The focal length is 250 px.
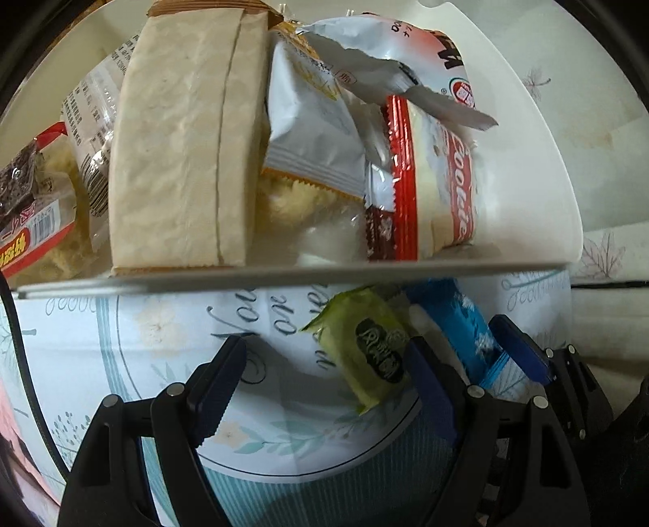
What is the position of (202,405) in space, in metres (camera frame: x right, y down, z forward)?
(-0.038, 0.042, 0.064)

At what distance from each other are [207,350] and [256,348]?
0.02m

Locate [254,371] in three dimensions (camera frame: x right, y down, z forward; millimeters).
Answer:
(-33, 46, 109)

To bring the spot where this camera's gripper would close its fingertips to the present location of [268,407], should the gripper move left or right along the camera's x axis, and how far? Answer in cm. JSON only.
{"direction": "left", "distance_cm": 2.7}

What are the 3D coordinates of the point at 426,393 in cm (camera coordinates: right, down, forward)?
(3.8, 4.4, 8.0)

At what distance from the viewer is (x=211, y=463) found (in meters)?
0.10

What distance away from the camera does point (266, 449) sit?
0.10 m

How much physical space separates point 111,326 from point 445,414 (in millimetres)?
155

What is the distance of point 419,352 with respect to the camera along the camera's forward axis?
91 mm

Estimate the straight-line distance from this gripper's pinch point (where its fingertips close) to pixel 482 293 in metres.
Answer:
0.11

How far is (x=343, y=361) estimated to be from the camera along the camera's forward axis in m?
0.10

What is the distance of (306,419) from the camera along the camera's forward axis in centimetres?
11.1

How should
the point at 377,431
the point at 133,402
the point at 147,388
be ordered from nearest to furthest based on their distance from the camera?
the point at 133,402 < the point at 147,388 < the point at 377,431

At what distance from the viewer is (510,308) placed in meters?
0.14

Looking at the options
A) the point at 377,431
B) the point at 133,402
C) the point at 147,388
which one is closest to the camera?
the point at 133,402

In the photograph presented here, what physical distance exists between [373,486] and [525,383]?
0.477 feet

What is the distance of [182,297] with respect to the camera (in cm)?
10.5

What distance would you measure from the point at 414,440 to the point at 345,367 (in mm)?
79

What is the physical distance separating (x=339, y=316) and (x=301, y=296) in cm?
2.2

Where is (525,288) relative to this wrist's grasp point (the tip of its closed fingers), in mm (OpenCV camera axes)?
(160, -23, 19)

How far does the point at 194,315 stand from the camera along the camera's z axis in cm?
10.6

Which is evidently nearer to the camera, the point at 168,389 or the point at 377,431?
the point at 168,389

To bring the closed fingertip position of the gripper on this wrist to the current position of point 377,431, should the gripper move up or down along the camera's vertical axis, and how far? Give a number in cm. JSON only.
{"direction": "down", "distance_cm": 5.2}

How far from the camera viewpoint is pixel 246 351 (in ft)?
0.34

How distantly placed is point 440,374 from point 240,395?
0.295ft

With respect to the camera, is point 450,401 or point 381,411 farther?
point 381,411
